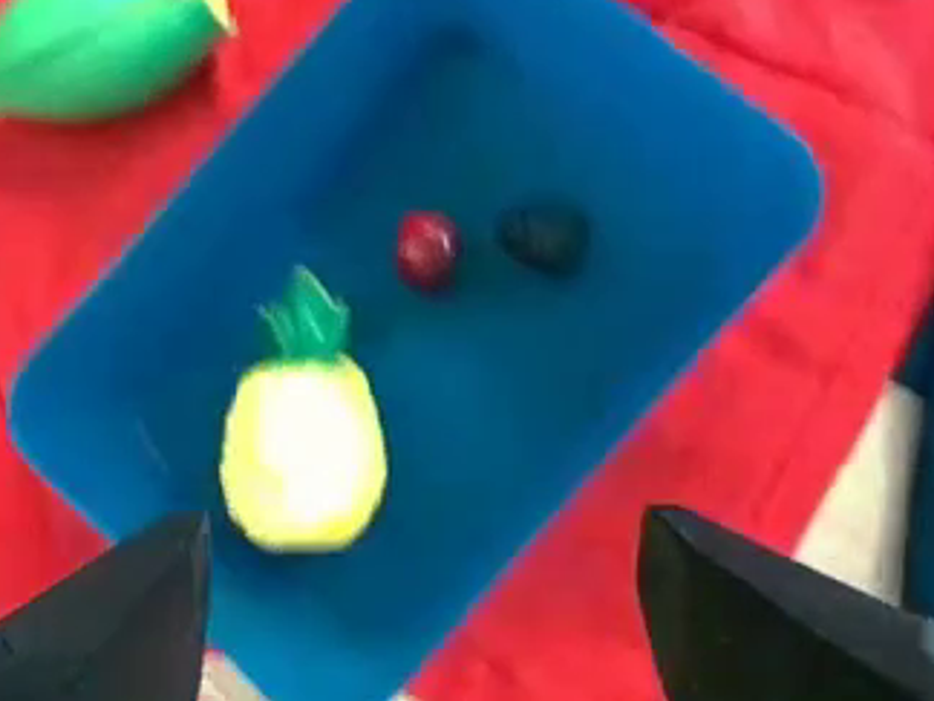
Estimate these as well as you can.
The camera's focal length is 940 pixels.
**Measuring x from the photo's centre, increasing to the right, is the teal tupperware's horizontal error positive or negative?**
positive

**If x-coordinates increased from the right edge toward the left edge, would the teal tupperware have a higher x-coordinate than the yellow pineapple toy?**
no

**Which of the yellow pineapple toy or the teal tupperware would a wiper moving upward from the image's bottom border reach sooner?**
the yellow pineapple toy

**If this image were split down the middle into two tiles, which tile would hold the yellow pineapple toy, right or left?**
left

